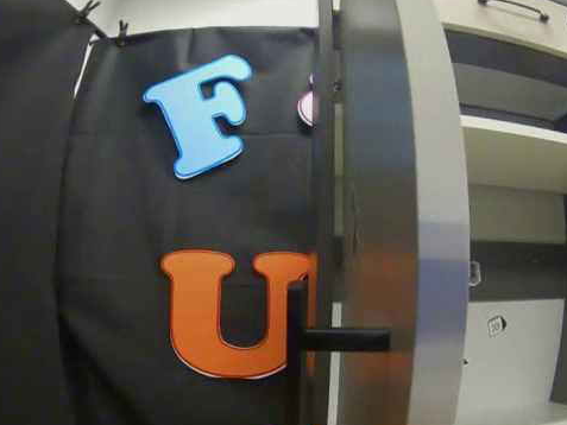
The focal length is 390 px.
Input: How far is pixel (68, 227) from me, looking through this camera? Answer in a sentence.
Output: From where the picture was taken, pixel (68, 227) is about 29.3 inches away.
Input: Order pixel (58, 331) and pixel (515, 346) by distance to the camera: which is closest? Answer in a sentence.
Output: Between pixel (58, 331) and pixel (515, 346), the one closer to the camera is pixel (515, 346).
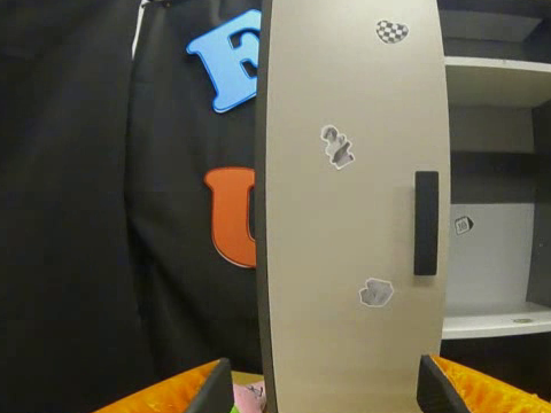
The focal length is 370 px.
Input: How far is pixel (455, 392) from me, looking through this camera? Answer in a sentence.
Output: From where the picture was taken, pixel (455, 392) is about 4.1 inches away.
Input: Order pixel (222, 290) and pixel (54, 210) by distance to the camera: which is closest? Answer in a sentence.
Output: Between pixel (222, 290) and pixel (54, 210), the one closer to the camera is pixel (54, 210).
